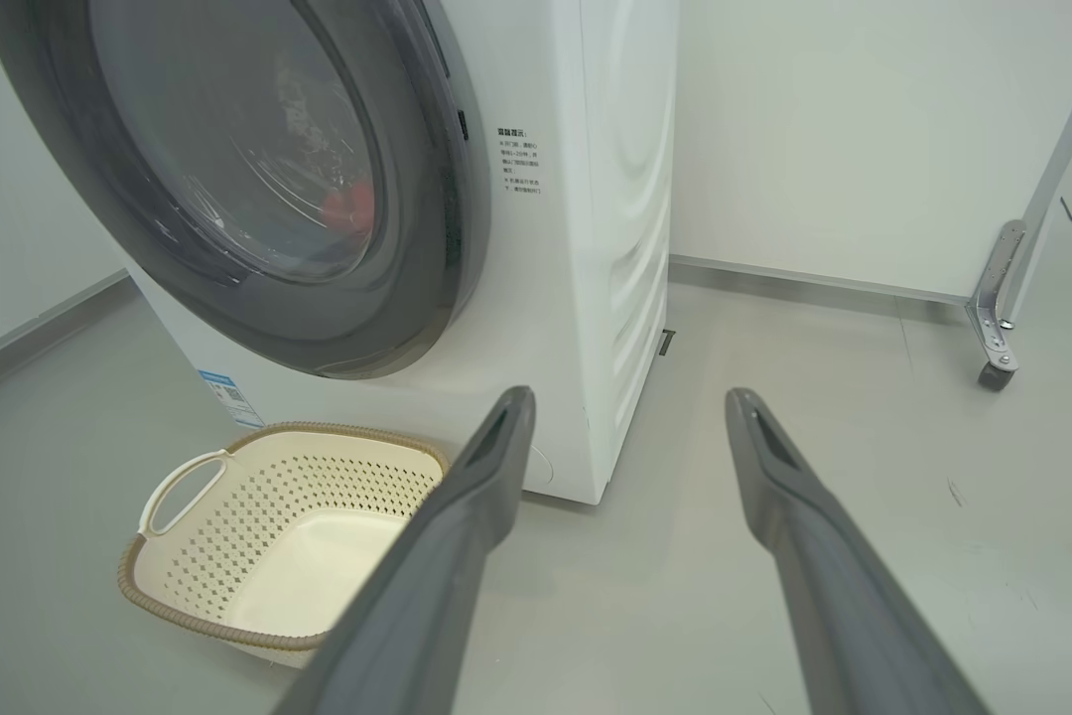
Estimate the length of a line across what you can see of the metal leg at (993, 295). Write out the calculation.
True size ≈ 24.9 cm
Opposite edges: (989, 387), (997, 238)
Size in the image = √((997 - 989)² + (387 - 238)²) = 149 px
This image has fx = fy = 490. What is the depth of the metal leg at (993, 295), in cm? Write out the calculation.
Distance from the camera = focal length · true size / size in the image = 490 · 24.9 / 149 = 81.9 cm
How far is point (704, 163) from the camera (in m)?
0.85
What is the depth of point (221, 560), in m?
0.52
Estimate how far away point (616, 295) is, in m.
0.51
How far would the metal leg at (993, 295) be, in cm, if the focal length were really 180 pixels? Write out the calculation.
Distance from the camera = focal length · true size / size in the image = 180 · 24.9 / 149 = 30.1 cm
